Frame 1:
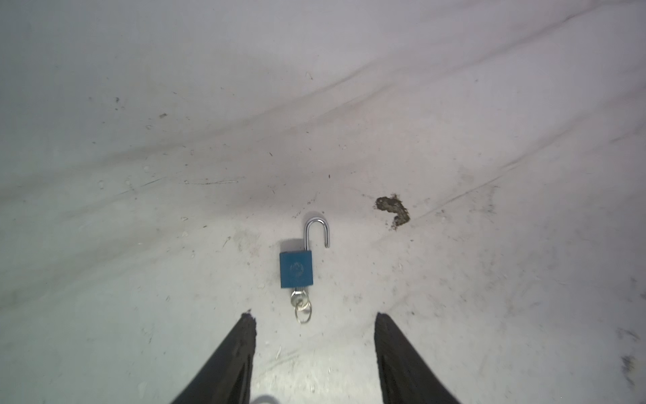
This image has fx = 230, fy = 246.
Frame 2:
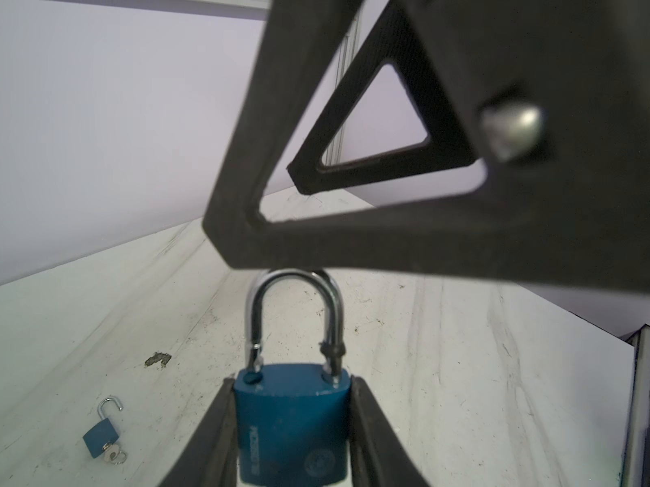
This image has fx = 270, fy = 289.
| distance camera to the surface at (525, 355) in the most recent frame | 447 millimetres |
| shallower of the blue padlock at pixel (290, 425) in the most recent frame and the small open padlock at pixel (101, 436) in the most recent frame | the blue padlock |
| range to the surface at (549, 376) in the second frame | 425 millimetres |
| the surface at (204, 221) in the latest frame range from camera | 67 millimetres |
